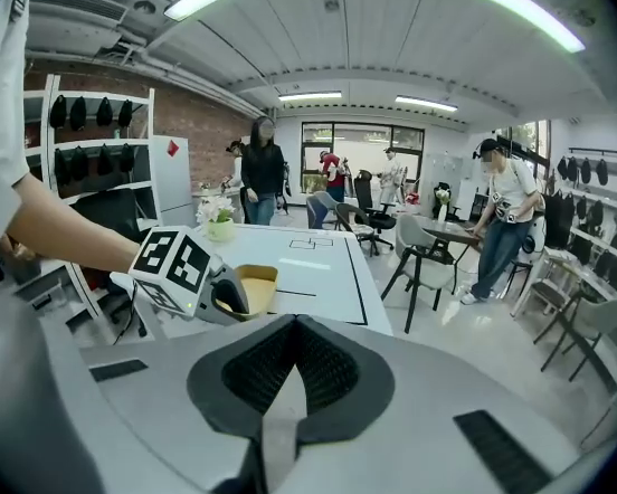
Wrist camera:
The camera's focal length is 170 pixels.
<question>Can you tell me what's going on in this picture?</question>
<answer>A wide-angle view from a gripper shows a bright room with a white table, a yellow container, chairs, shelves of dark items and several people, while someone on the left reaches over the table with a patterned cube-topped device.</answer>
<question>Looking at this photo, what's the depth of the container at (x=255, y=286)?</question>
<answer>Depth: 40 centimeters.</answer>
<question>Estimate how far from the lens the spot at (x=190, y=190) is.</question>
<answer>The depth is 185 centimeters.</answer>
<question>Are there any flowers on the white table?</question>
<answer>Yes, there are pale flowers in a pot on the table.</answer>
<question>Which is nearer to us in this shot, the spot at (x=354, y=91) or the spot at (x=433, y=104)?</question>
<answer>Should be the spot at (x=433, y=104).</answer>
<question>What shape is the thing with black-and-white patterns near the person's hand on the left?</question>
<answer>It is shaped like a cube.</answer>
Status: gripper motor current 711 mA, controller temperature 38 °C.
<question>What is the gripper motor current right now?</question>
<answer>The gripper motor current is 711 mA.</answer>
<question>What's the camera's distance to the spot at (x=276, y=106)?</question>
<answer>363 centimeters from the camera.</answer>
